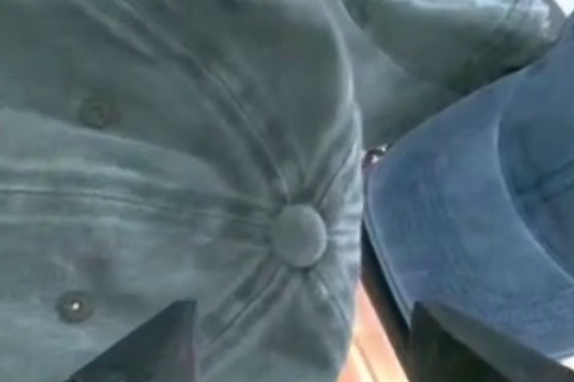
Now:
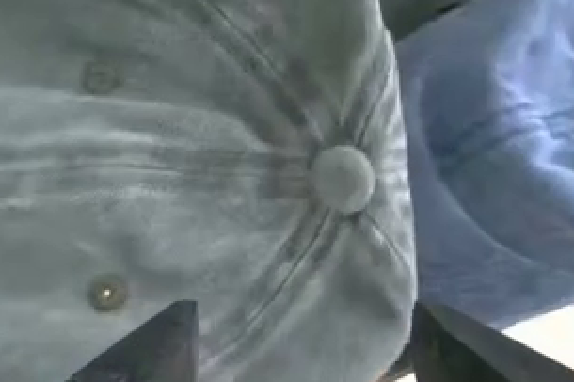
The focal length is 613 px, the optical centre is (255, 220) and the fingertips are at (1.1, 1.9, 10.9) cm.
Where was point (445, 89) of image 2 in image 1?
[526, 134]
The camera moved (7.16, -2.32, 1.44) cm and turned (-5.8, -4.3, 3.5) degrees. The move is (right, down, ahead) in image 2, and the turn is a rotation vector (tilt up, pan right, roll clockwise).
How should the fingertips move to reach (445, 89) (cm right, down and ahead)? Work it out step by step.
Match in image 1: (526, 134)
Lens distortion: small
With the camera's turn undone = (526, 134) rotated by (5.8, 4.3, -3.5) degrees = (581, 46)
Disparity in x = 581 − 445 = 136 px
Pixels from centre = 581 − 255 = 326 px
Depth = (focal length × move right − pixels from centre × move ahead) / disparity = (613 × 7.16 − 326 × 1.44) / 136 = (4389.08 − 469.44) / 136 = 3919.64 / 136 = 28.8 cm
Right of the camera = (x − centre x) × depth / focal length = (445 − 255) × 28.8 / 613 = 8.9 cm
Down from the camera = (y − centre y) × depth / focal length = (89 − 220) × 28.8 / 613 = -6.2 cm
Offset = (right, down, depth) − fingertips = (8.9, -6.2, 28.8) − (1.1, 1.9, 10.9) = (7.8, -8.1, 17.9) cm
Would the fingertips close on that exact spot? no
